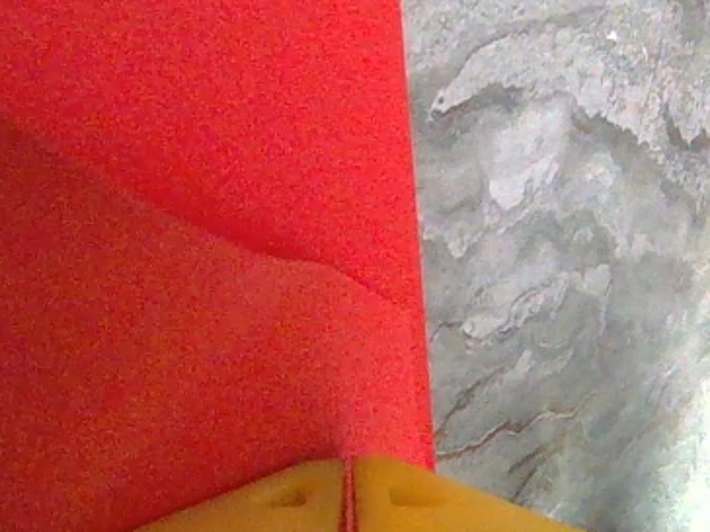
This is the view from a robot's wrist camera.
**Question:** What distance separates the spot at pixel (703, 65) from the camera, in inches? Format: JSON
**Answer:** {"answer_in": 6.6}

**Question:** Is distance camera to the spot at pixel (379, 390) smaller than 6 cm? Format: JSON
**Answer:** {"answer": false}

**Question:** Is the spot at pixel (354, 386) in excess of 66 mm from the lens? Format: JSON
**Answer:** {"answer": true}

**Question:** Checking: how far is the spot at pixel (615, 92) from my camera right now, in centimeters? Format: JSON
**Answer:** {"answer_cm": 13.7}

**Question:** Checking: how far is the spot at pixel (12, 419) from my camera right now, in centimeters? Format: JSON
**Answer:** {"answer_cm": 6.4}

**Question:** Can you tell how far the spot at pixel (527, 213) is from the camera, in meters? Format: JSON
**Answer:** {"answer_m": 0.123}

